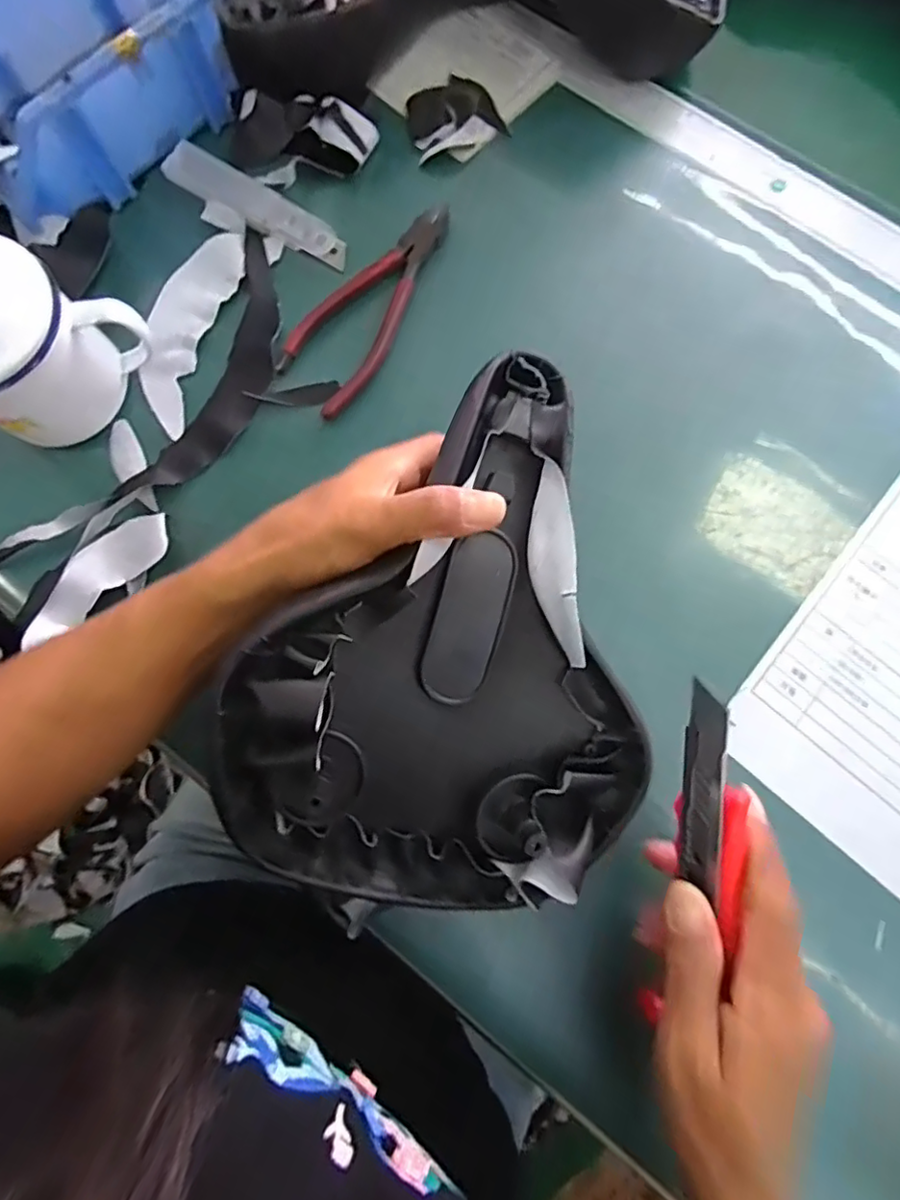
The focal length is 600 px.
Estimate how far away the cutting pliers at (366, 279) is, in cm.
37.4
